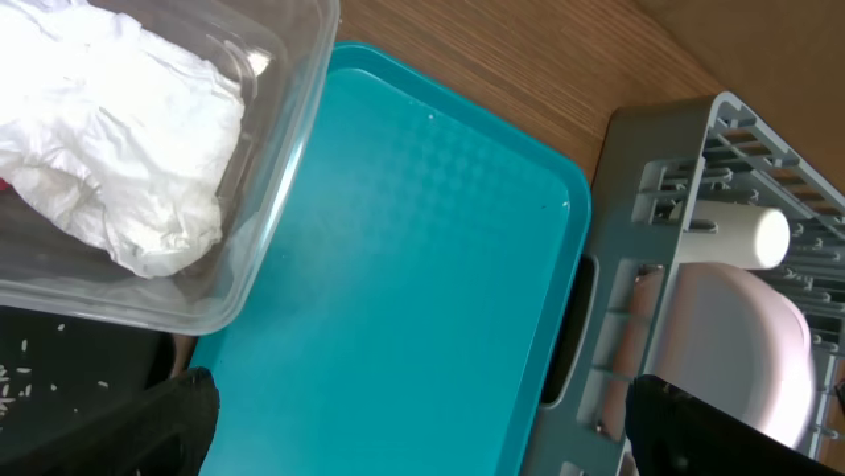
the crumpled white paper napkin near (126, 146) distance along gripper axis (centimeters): 16
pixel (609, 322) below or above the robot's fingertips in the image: above
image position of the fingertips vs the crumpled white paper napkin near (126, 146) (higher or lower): lower
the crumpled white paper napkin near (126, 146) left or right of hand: left
